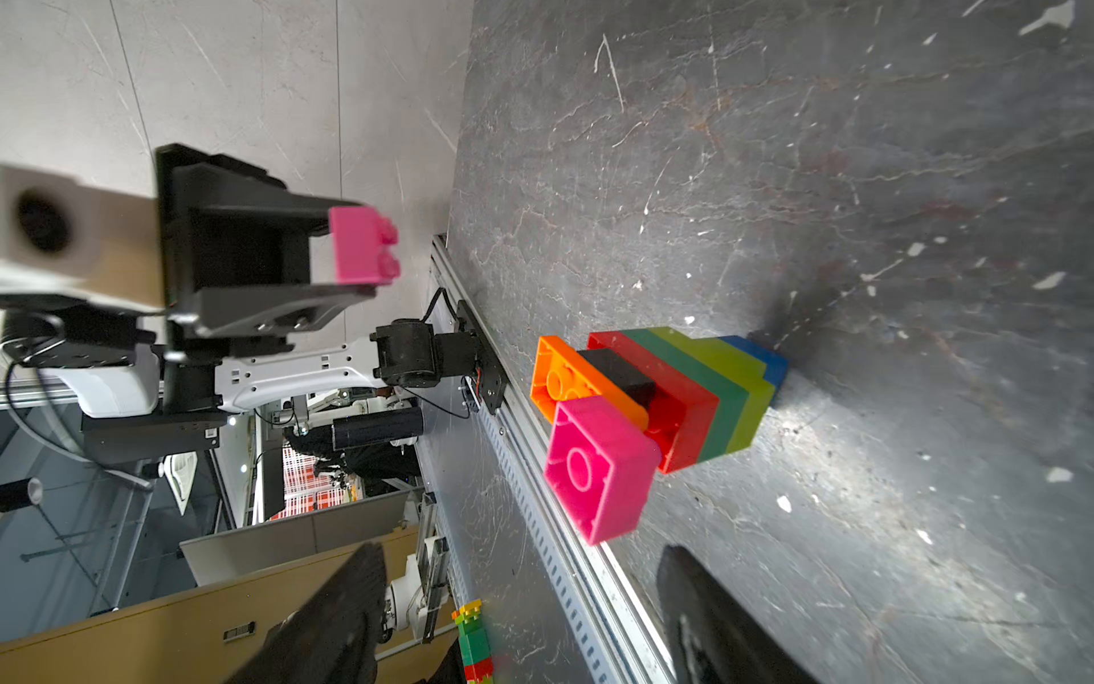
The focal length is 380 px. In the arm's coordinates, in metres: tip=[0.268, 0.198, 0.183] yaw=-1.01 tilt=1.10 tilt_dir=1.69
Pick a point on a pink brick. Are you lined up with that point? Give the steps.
Pink brick: pixel (601, 457)
Spot straight below the gripper: (529, 562)
Gap right in the image ≈ -0.017 m (measured in the arm's xy plane; from this camera angle, the point appears right of the landing spot)
Gap up in the image ≈ 0.013 m
Image right, in the arm's axes = (cos(yaw), sin(yaw)) = (cos(-1.01), sin(-1.01)) = (0.532, -0.847)
Image up, in the arm's axes = (-sin(yaw), cos(yaw)) = (0.847, 0.532)
Move = gap right × image right + gap up × image up = -0.017 × (0.532, -0.847) + 0.013 × (0.847, 0.532) = (0.002, 0.021) m
Target = tip + move = (0.268, 0.198) + (0.002, 0.021) = (0.270, 0.219) m
Length of the move = √(0.002² + 0.021²) = 0.021 m
Lined up (within 0.02 m)? 0.021 ≥ 0.02, so no
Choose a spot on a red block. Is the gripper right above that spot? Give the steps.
Red block: pixel (681, 407)
Spot straight below the gripper: (529, 562)
Gap right in the image ≈ -0.023 m (measured in the arm's xy plane; from this camera angle, the point appears right of the landing spot)
Gap up in the image ≈ 0.023 m
Image right, in the arm's axes = (cos(yaw), sin(yaw)) = (cos(-1.01), sin(-1.01)) = (0.532, -0.847)
Image up, in the arm's axes = (-sin(yaw), cos(yaw)) = (0.847, 0.532)
Move = gap right × image right + gap up × image up = -0.023 × (0.532, -0.847) + 0.023 × (0.847, 0.532) = (0.007, 0.032) m
Target = tip + move = (0.268, 0.198) + (0.007, 0.032) = (0.275, 0.230) m
Length of the move = √(0.007² + 0.032²) = 0.033 m
Lined up (within 0.02 m)? 0.033 ≥ 0.02, so no
